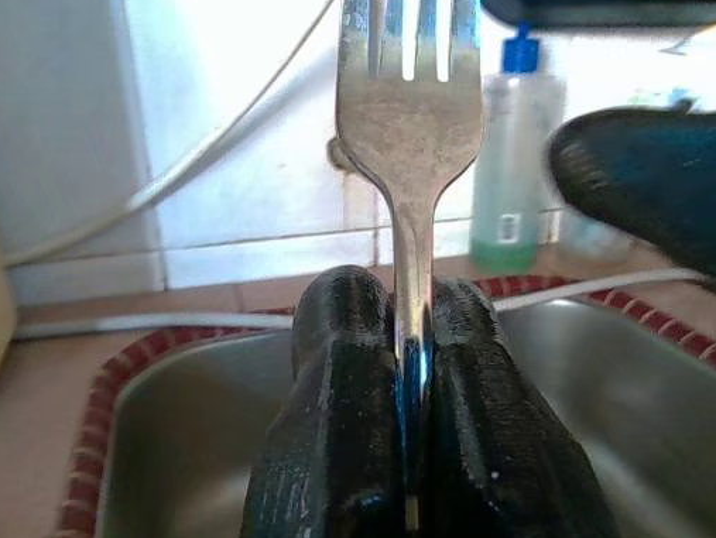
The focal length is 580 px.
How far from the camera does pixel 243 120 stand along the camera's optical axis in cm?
47.1

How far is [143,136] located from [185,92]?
0.048m

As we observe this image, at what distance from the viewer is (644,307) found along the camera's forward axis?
1.542 feet

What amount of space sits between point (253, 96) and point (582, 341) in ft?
1.129

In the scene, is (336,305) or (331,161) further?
(331,161)

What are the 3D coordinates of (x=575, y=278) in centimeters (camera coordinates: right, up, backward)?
(20.1, -0.9, -52.4)

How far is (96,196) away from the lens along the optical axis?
1.499 feet

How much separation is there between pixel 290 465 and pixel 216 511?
1.415 feet

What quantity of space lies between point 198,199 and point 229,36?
133 mm

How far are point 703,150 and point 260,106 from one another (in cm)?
40.4

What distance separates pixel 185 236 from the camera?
49.0 centimetres

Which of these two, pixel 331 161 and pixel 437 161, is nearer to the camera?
pixel 437 161

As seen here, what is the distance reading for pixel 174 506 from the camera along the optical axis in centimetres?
41.4

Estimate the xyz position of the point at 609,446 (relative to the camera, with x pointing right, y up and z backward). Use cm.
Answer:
(21.8, -15.4, -48.6)

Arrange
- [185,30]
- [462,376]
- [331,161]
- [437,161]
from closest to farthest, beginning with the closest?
[462,376] < [437,161] < [185,30] < [331,161]

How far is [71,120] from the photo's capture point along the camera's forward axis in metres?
0.435

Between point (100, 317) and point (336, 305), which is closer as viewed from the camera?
point (336, 305)

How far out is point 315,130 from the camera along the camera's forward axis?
0.493m

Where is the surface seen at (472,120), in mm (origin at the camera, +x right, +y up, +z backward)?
(21, 28, -106)

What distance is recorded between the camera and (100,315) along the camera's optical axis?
0.451 metres

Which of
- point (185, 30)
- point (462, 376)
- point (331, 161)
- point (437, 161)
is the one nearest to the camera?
point (462, 376)

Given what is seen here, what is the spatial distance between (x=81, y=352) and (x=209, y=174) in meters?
0.173

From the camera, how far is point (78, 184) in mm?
450
